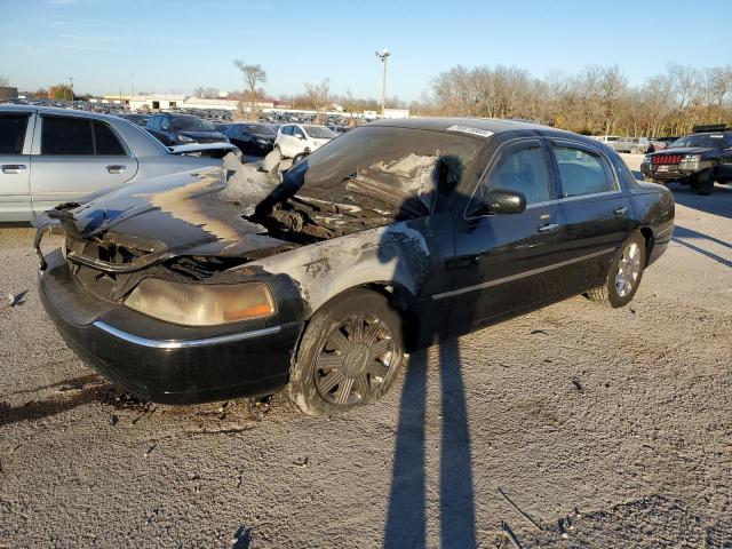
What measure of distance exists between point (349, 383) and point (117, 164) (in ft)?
15.0

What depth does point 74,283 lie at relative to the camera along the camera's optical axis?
122 inches

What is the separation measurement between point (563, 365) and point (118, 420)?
2874 mm

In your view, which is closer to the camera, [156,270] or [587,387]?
[156,270]

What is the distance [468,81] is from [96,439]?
54965 millimetres

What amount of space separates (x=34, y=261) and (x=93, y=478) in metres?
3.88

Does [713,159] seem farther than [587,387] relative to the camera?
Yes

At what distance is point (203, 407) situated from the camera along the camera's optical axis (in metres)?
3.10

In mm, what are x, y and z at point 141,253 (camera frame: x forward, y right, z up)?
(2943, -1192, 112)

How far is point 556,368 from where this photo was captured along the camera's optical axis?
3850 millimetres

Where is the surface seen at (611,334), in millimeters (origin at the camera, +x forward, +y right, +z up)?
(4543, 2008, -492)

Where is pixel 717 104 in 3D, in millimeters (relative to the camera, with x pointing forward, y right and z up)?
(46031, 29170, 14087)

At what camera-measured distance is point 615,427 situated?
317 centimetres

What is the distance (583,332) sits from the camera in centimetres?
455

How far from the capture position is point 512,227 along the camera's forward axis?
3.71 metres

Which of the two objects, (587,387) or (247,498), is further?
(587,387)

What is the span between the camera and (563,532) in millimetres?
2318

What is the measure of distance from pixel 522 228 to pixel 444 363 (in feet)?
3.49

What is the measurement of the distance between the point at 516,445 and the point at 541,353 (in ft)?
4.26

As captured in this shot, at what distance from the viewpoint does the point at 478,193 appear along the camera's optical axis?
3508 mm

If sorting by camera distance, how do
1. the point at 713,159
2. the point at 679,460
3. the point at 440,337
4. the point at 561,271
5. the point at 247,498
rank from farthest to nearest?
the point at 713,159
the point at 561,271
the point at 440,337
the point at 679,460
the point at 247,498

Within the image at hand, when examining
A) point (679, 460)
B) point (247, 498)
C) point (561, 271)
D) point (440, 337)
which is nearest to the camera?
point (247, 498)

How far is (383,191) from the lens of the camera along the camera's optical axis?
3609mm
